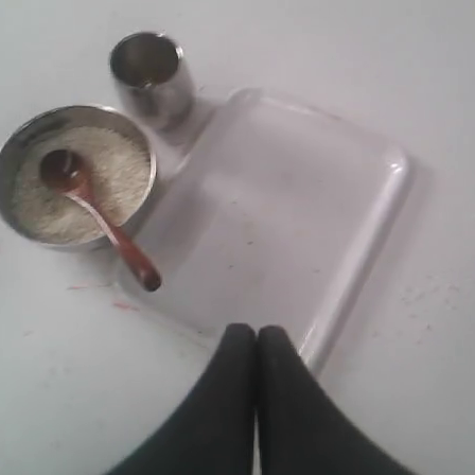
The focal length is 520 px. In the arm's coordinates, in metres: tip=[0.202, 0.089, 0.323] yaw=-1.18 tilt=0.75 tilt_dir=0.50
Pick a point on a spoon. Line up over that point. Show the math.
Spoon: pixel (117, 239)
Going straight down, the gripper lands at: (287, 422)
Offset right in the picture ≈ -0.136 m
Offset up in the picture ≈ 0.137 m
Picture right, in the arm's axes = (cos(yaw), sin(yaw)) = (cos(-1.18), sin(-1.18)) = (0.381, -0.925)
Picture up, in the arm's axes = (-sin(yaw), cos(yaw)) = (0.925, 0.381)
Move = offset right · picture right + offset up · picture up = -0.136 · (0.381, -0.925) + 0.137 · (0.925, 0.381) = (0.075, 0.178) m
New position = tip + move = (0.202, 0.089) + (0.075, 0.178) = (0.277, 0.267) m
Distance to move = √(0.075² + 0.178²) = 0.193 m
Lined up before moving (within 0.02 m)? 0.193 ≥ 0.02, so no
